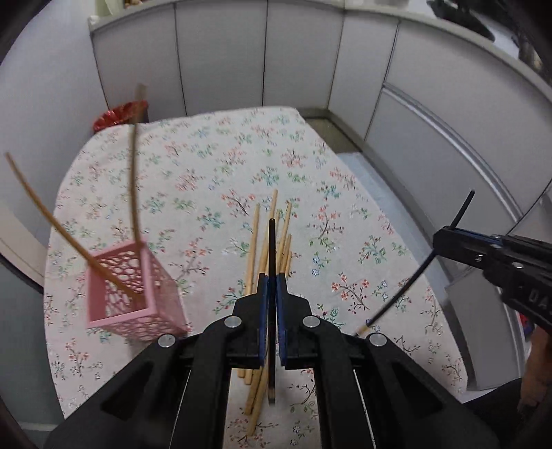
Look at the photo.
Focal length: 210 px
Relative to the pink lattice holder at column 135, row 287, the floral cloth at column 207, row 166 is further back by 0.161 m.
In camera coordinates, pixel column 416, row 200 has a depth of 0.698 m.
Measured in 3D, the distance from the pink lattice holder at column 135, row 287 to pixel column 344, row 156 is 1.006 m.
Between pixel column 344, row 156 and pixel column 135, row 229, the one that comes first in depth is pixel column 135, row 229.
